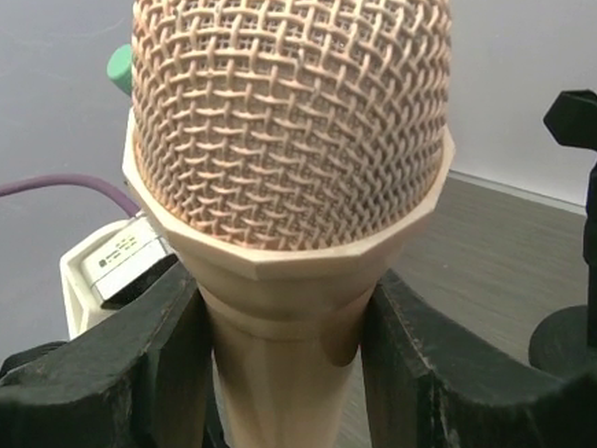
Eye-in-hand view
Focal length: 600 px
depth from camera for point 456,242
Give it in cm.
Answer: Approximately 68.7 cm.
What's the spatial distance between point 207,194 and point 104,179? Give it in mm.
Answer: Approximately 699 mm.
